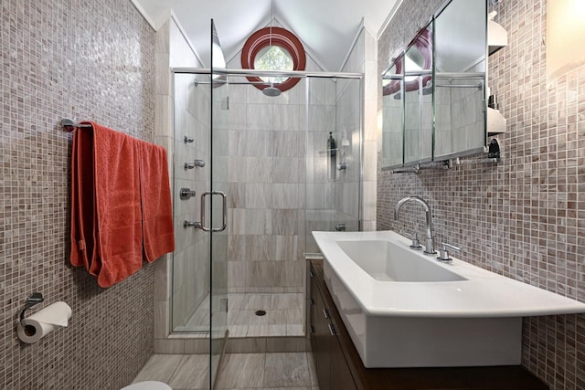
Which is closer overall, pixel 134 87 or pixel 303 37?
pixel 134 87

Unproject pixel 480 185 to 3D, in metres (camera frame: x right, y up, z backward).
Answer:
(0.71, 0.03, -1.03)

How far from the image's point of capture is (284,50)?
3.13 meters

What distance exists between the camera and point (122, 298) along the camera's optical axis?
162cm

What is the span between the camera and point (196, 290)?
6.84 feet

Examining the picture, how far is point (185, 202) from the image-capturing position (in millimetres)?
2180

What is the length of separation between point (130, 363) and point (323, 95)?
7.89 ft

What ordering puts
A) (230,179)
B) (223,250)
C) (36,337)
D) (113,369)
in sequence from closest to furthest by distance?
(36,337) → (113,369) → (223,250) → (230,179)

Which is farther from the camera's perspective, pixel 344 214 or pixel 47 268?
pixel 344 214

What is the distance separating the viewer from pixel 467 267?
1.05 metres

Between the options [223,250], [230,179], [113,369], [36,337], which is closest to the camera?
[36,337]

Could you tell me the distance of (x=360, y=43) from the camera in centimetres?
227

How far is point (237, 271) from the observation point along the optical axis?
3016 millimetres

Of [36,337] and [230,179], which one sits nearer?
[36,337]

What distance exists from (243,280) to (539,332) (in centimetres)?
263

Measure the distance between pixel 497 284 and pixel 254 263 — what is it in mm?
2475

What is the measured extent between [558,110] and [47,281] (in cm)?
185

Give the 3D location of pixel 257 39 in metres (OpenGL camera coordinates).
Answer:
(-0.39, 1.71, -2.98)

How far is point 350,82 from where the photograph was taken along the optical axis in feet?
7.40

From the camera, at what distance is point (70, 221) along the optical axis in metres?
1.24

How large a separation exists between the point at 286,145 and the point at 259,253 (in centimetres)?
123

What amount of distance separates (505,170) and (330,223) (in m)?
1.49

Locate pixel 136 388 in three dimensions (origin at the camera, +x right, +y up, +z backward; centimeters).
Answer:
(-73, -91, -127)
